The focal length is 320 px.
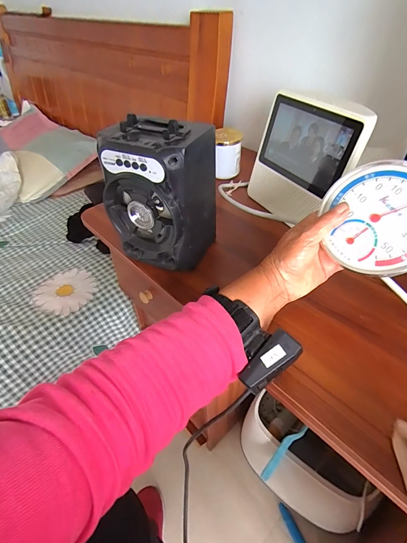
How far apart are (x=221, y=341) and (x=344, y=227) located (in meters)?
0.191

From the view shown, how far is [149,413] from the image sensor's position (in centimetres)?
28.1

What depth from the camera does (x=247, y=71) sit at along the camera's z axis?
0.727m

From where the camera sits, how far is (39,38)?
1.070 metres

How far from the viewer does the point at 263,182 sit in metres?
0.585

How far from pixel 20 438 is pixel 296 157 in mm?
504

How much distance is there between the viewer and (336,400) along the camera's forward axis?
33.3 cm

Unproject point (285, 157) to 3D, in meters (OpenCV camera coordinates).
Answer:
(0.138, -0.192, 0.533)

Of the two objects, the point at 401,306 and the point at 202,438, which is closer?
the point at 401,306

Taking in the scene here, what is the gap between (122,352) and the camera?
0.289 meters

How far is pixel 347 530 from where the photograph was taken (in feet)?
2.406

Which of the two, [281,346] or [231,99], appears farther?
[231,99]

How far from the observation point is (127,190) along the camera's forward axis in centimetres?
39.1

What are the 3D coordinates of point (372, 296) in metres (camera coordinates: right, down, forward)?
(0.222, 0.032, 0.420)

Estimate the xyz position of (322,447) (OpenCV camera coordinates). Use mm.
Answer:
(266, 393, 719)

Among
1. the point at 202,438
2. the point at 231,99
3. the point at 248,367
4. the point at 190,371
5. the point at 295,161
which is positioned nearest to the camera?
the point at 190,371

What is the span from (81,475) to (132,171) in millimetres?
302

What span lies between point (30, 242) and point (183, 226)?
0.753 metres

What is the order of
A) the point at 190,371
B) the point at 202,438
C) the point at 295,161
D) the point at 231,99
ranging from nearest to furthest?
the point at 190,371 → the point at 295,161 → the point at 231,99 → the point at 202,438

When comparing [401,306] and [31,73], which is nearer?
[401,306]

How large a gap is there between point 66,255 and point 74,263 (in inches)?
2.34

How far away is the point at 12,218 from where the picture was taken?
3.491ft

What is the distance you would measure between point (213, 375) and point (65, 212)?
0.915 m
